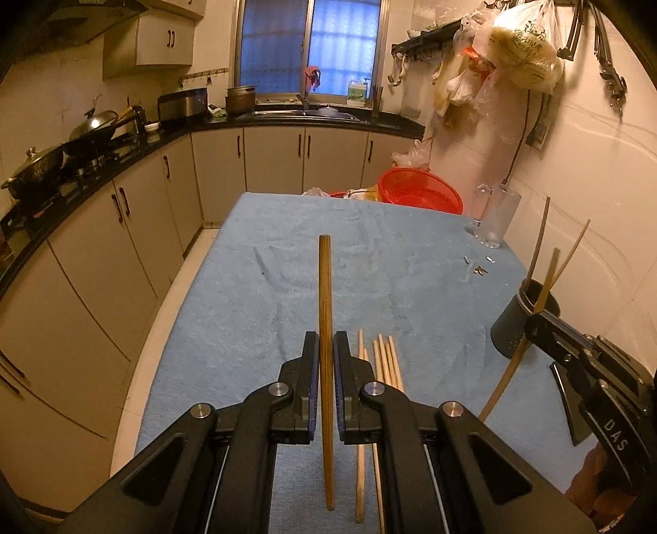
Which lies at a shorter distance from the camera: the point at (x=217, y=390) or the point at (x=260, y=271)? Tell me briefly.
The point at (x=217, y=390), by the look of it.
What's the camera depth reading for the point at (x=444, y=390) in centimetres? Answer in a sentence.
That's 26.3 centimeters.
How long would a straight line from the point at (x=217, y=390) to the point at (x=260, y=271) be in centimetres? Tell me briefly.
roughly 20.0 centimeters
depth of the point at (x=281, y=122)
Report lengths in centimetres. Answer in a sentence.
It's roughly 125.6 centimeters from the lens.
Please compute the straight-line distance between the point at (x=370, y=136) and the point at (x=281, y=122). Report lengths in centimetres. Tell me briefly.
Just about 52.8 centimeters.
